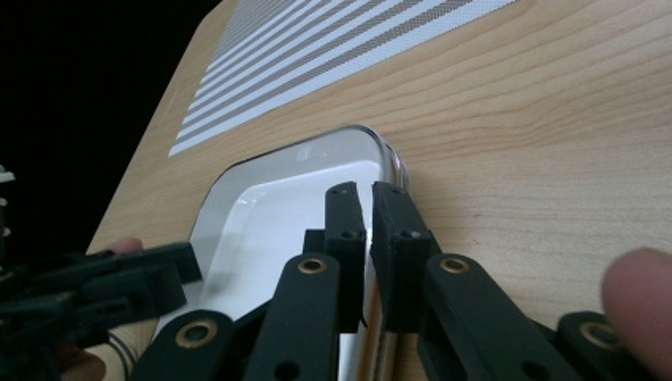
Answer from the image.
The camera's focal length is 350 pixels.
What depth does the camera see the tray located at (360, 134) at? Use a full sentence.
The z-distance from the camera to the tray located at (360, 134) is 6.3 inches.

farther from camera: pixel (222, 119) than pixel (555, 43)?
Yes.

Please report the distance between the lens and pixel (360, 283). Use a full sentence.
The distance between the lens and pixel (360, 283) is 3.1 inches.

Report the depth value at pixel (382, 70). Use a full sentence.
The z-distance from the camera to pixel (382, 70) is 8.3 inches.

